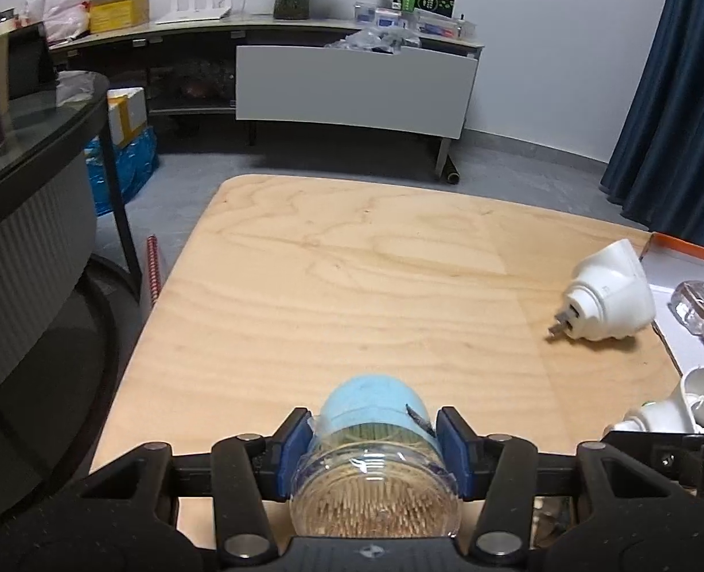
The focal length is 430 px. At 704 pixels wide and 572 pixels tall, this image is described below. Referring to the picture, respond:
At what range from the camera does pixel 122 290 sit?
782 millimetres

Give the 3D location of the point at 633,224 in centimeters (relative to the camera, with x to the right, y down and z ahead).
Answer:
(101.3, -24.5, 131.1)

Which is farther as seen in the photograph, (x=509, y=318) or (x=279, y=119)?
(x=279, y=119)

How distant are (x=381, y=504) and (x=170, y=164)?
1331 mm

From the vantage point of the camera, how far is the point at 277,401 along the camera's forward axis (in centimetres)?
20.1

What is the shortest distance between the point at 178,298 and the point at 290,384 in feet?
0.312

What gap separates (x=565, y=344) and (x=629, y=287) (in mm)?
57

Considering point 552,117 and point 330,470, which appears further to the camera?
point 552,117

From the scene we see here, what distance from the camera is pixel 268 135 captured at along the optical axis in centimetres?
142.2

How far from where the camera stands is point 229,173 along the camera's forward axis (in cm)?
119.8

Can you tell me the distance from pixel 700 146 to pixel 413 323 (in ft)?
4.337

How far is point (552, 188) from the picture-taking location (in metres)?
1.408

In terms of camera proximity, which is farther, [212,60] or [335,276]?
[212,60]

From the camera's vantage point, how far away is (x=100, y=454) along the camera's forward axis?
0.164 meters

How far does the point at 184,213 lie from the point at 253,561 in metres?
1.068

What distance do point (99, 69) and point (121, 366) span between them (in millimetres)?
947

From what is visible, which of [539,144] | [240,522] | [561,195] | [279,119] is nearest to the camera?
[240,522]

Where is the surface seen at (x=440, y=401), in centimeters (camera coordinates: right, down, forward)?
(4.5, 5.8, 20.9)

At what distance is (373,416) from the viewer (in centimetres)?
12.5

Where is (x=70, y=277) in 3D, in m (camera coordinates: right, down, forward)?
(-0.340, -0.017, 0.440)

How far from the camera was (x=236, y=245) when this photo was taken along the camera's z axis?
0.966ft

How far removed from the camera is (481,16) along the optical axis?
1.249 m

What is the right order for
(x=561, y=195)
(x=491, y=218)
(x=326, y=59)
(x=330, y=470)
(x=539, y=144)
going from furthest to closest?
(x=539, y=144)
(x=561, y=195)
(x=326, y=59)
(x=491, y=218)
(x=330, y=470)
